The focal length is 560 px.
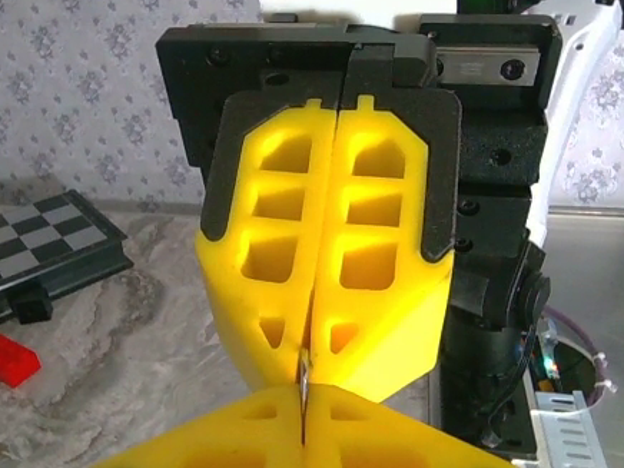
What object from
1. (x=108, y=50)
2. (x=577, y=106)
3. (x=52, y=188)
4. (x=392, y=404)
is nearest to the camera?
(x=577, y=106)

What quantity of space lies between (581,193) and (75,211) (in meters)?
0.669

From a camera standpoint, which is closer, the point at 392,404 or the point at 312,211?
the point at 312,211

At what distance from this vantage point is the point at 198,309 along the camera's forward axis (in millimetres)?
603

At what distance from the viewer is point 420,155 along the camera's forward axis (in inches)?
4.53

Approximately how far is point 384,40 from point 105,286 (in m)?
0.581

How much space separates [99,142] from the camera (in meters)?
0.840

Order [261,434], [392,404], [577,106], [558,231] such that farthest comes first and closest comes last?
1. [558,231]
2. [392,404]
3. [577,106]
4. [261,434]

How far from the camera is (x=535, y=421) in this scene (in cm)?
46.9

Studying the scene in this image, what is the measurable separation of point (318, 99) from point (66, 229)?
2.072ft

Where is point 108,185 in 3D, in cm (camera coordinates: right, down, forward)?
(-32.4, -7.7, 87.8)

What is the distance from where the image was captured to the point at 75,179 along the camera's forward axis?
88.2cm

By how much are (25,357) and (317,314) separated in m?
0.509

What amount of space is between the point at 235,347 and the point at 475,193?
8.3 centimetres

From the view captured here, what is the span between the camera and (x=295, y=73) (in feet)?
0.445

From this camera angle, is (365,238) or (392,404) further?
(392,404)

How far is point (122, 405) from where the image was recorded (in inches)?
19.39

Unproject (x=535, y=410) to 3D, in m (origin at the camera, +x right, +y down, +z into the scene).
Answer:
(0.187, 0.147, 0.481)

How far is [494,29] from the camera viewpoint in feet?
0.457

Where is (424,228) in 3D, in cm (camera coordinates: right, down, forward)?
(2.1, -0.1, 10.8)

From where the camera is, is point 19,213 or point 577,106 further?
point 19,213

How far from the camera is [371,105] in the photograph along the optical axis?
12.2 cm

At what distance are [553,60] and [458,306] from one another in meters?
0.331
